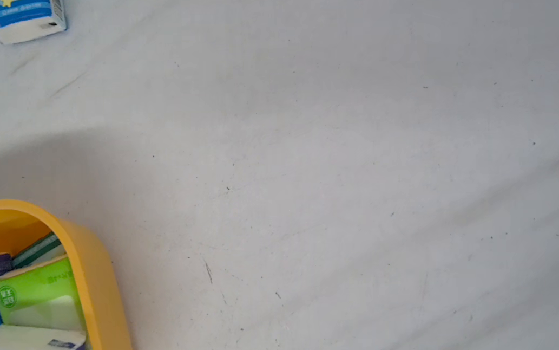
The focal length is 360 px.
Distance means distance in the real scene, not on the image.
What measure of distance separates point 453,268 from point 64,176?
29.1cm

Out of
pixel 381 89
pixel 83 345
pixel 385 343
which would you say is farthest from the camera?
pixel 381 89

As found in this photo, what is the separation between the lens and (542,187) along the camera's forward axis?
267mm

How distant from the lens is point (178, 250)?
260 mm

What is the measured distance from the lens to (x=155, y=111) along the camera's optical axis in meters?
0.28

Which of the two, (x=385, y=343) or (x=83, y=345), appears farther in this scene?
(x=385, y=343)

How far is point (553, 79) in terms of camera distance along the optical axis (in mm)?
278

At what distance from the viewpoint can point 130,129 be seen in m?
0.27

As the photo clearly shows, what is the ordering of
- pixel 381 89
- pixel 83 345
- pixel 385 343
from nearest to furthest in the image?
pixel 83 345
pixel 385 343
pixel 381 89

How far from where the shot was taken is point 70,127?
0.902 feet

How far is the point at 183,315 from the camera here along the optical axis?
0.25 meters

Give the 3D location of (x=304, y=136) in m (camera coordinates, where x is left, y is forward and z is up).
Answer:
(-0.017, 0.272, 0.025)

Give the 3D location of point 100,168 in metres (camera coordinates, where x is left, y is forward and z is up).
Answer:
(0.137, 0.269, 0.004)

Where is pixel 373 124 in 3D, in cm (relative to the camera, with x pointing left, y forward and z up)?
(-6.7, 27.3, 3.3)

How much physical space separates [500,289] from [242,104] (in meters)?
0.22

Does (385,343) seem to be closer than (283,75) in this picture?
Yes

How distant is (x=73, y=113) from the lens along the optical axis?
0.907 feet

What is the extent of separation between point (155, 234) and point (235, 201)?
63 millimetres

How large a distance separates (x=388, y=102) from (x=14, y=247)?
0.29 metres

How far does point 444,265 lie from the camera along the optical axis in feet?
0.85

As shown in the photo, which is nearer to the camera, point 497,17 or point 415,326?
point 415,326

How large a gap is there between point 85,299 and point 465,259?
0.809 ft

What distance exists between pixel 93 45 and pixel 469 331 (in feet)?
1.11
